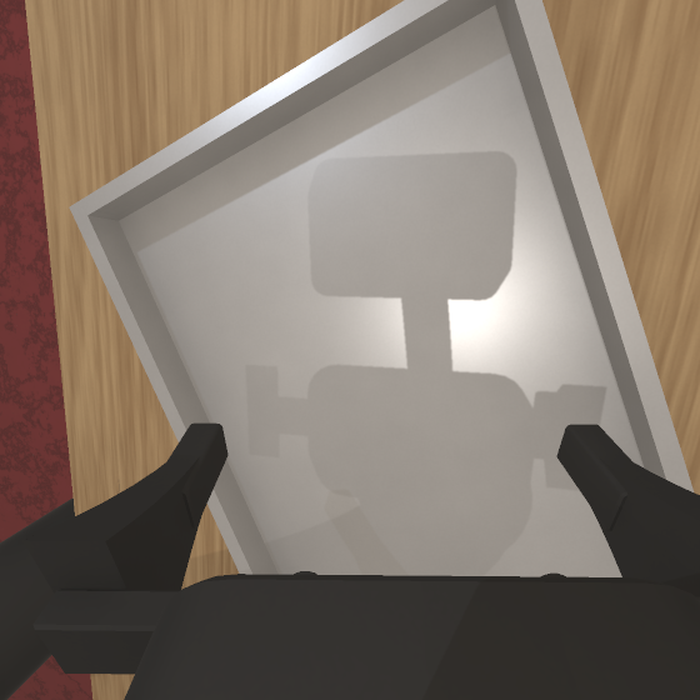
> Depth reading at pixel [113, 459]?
~173 mm
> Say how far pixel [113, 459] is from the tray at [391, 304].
~148 mm
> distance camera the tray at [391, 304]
~129 mm
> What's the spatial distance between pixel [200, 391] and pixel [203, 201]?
~74 mm
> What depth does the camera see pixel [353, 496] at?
~147 mm
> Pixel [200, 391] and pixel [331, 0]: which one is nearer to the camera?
pixel [331, 0]
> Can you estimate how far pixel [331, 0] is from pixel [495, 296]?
~107 mm
